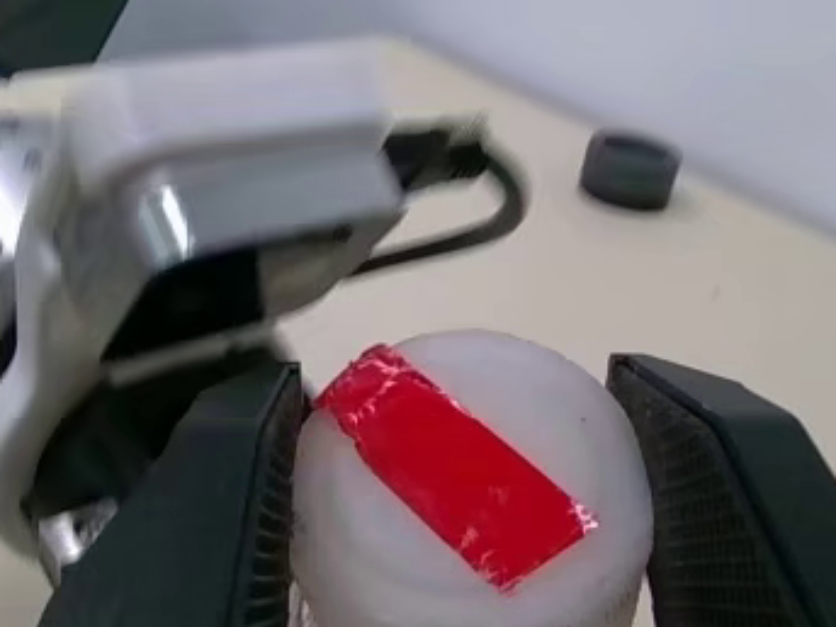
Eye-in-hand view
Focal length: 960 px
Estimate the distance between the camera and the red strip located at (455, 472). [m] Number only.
0.085
